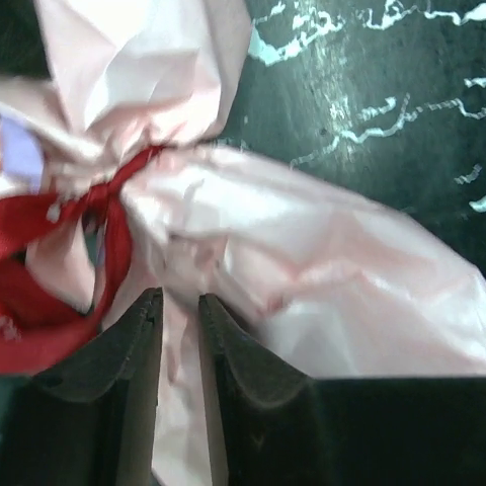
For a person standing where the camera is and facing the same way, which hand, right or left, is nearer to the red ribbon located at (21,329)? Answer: left
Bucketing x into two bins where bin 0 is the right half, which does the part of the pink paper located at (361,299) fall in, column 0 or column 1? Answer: column 0
